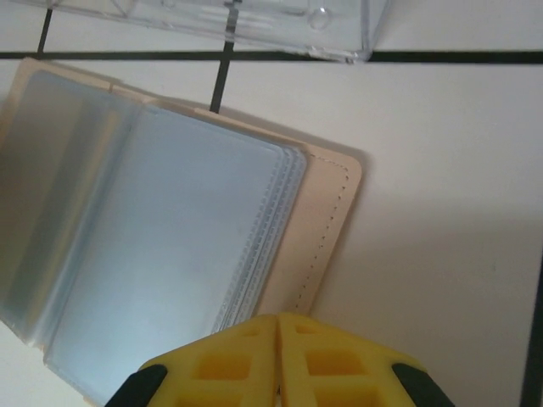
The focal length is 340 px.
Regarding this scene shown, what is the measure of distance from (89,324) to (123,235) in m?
0.033

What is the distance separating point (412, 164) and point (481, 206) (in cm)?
2.0

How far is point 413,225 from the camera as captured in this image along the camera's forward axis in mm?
89

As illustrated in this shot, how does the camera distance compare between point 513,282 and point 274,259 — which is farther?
point 274,259

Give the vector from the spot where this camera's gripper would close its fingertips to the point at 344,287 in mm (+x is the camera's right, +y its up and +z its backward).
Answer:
(18, 12, 0)

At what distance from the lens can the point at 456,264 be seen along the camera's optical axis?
85 millimetres

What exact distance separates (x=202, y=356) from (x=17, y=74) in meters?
0.165

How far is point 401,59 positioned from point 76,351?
0.463 feet

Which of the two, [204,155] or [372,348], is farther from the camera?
[204,155]

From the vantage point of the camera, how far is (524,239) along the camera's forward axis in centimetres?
8.0

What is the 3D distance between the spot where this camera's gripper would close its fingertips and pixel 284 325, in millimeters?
14

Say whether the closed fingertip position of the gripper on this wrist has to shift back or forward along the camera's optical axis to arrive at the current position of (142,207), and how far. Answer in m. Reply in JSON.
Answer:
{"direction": "forward", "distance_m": 0.020}

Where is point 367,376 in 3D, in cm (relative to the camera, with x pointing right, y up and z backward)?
(1.7, -3.0, -5.9)

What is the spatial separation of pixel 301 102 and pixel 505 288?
7.5cm

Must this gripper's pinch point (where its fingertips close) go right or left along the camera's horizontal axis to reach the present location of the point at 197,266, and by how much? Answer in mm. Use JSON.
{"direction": "left", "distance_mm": 25}

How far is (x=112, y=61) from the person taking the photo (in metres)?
0.136

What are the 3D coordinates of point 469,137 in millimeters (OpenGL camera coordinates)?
(52, 18, -87)

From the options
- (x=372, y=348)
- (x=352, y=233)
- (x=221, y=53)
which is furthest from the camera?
(x=221, y=53)

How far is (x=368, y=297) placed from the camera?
91mm

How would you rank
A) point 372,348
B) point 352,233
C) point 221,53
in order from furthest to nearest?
point 221,53, point 352,233, point 372,348

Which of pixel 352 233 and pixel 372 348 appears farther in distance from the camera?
pixel 352 233

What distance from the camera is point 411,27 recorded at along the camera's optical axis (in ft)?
0.314

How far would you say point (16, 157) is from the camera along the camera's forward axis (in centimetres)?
14.2

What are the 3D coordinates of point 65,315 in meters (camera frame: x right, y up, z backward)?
(-0.074, -0.039, -0.119)

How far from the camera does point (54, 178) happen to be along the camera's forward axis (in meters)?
0.131

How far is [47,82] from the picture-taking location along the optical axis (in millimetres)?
145

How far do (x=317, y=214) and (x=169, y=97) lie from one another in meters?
0.070
